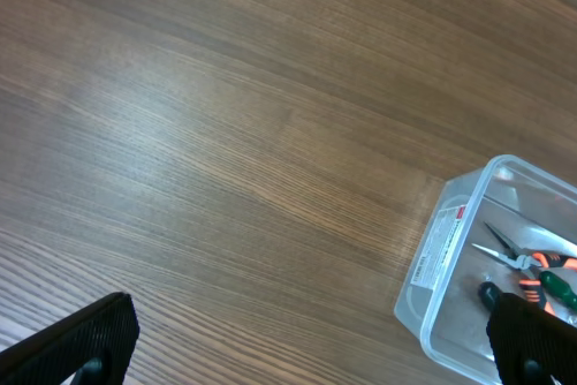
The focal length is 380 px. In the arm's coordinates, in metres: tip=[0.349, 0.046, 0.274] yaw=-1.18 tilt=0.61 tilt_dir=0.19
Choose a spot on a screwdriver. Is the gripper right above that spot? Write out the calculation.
Screwdriver: at (554, 285)
Spot straight below the gripper: (275, 251)
Gap right in the picture ≈ 0.303 m
Gap up in the picture ≈ -0.035 m
Picture right, in the arm's axes = (cos(yaw), sin(yaw)) = (cos(-1.18), sin(-1.18)) = (0.381, -0.925)
Picture up, in the arm's axes = (-sin(yaw), cos(yaw)) = (0.925, 0.381)
Move = gap right × picture right + gap up × picture up = 0.303 × (0.381, -0.925) + (-0.035) × (0.925, 0.381) = (0.083, -0.294) m
Target = tip + move = (0.349, 0.046) + (0.083, -0.294) = (0.432, -0.248) m
Length of the move = √(0.083² + (-0.294)²) = 0.305 m
Lined up (within 0.02 m)? 0.305 ≥ 0.02, so no
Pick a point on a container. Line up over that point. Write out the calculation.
Container: at (552, 218)
Spot straight below the gripper: (275, 251)
Gap right in the picture ≈ 0.305 m
Gap up in the picture ≈ 0.038 m
Picture right, in the arm's axes = (cos(yaw), sin(yaw)) = (cos(-1.18), sin(-1.18)) = (0.381, -0.925)
Picture up, in the arm's axes = (-sin(yaw), cos(yaw)) = (0.925, 0.381)
Move = gap right × picture right + gap up × picture up = 0.305 × (0.381, -0.925) + 0.038 × (0.925, 0.381) = (0.151, -0.268) m
Target = tip + move = (0.349, 0.046) + (0.151, -0.268) = (0.500, -0.222) m
Length of the move = √(0.151² + (-0.268)²) = 0.308 m
Already lined up (within 0.02 m)? 0.308 ≥ 0.02, so no
